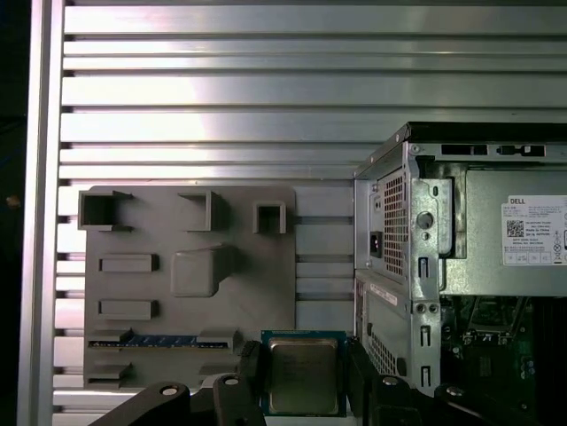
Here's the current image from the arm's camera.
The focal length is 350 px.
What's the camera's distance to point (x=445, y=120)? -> About 37.4 cm.
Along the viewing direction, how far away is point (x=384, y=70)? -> About 37.7 cm.
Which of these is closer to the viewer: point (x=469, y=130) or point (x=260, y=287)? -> Point (x=469, y=130).
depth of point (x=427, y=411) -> About 10.2 cm.
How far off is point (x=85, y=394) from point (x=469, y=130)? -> About 42.7 cm.
